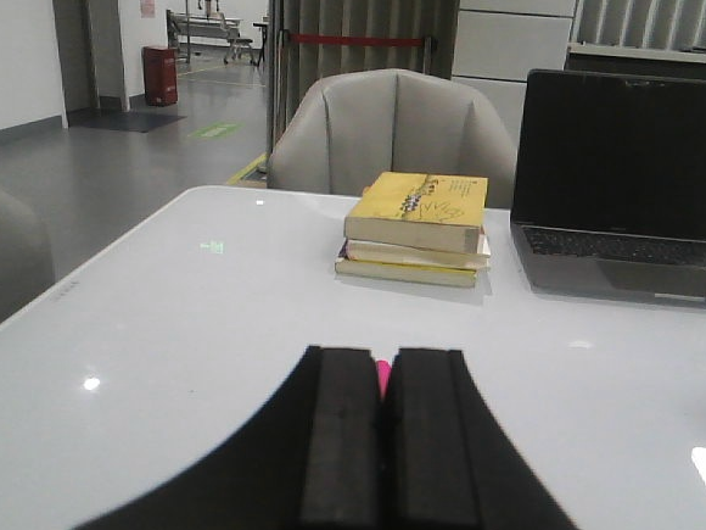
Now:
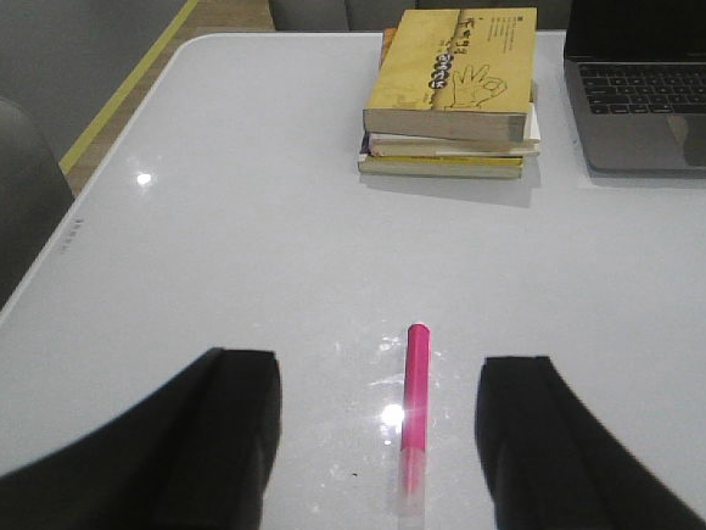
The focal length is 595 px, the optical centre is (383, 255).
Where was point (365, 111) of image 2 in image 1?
[347, 219]
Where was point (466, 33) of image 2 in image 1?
[432, 186]
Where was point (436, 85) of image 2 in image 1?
[406, 209]
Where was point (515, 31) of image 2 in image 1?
[471, 187]
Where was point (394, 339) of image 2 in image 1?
hidden
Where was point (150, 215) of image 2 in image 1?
[142, 284]
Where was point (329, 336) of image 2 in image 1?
hidden
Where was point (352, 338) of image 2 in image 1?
hidden
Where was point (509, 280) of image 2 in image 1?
[464, 348]
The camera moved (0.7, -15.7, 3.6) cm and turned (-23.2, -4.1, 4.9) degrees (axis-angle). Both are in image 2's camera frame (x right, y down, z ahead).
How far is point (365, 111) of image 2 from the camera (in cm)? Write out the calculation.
Match in image 1: (347, 219)
Lens distortion: small
Corrected for the turn = (347, 219) rotated by (23.2, 4.1, -4.9) degrees = (374, -41)
Parallax in y = -41 - 111 = -152 px
Pixels from centre = -41 - 255 = -296 px
Depth = (focal length * move down - pixels from centre * move ahead) / parallax = (595 * (-15.7) - (-296) * 3.6) / (-152) = (-9341.5 - (-1065.6)) / (-152) = -8275.9 / (-152) = 54.4 cm
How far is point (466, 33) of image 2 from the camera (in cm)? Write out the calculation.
Match in image 1: (432, 186)
Lens distortion: small
Corrected for the turn = (432, 186) rotated by (23.2, 4.1, -4.9) degrees = (468, -95)
Parallax in y = -95 - 33 = -128 px
Pixels from centre = -95 - 255 = -350 px
Depth = (focal length * move down - pixels from centre * move ahead) / parallax = (595 * (-15.7) - (-350) * 3.6) / (-128) = (-9341.5 - (-1260)) / (-128) = -8081.5 / (-128) = 63.1 cm
